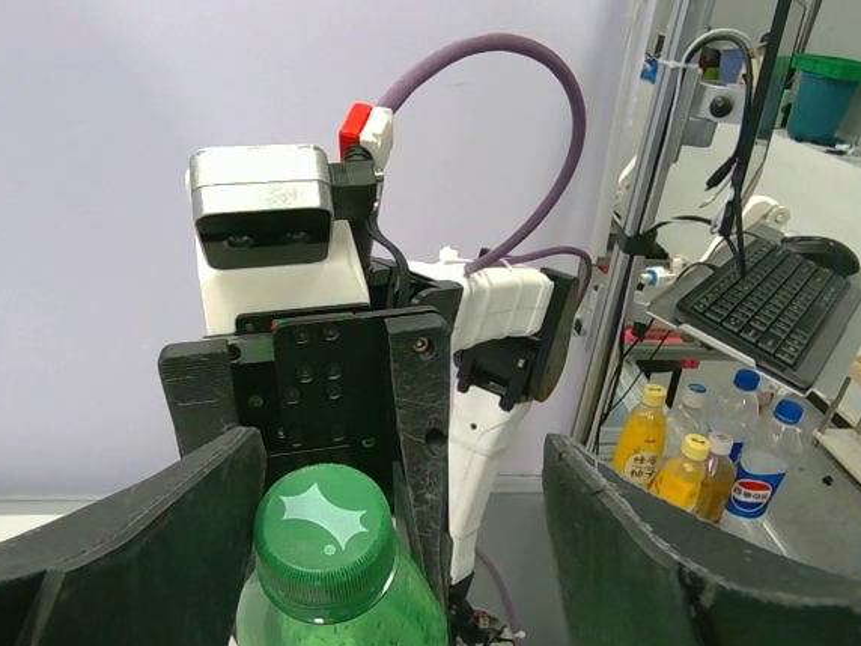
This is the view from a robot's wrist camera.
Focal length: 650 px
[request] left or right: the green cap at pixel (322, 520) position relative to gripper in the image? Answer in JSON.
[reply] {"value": "left"}
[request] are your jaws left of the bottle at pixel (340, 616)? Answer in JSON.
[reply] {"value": false}
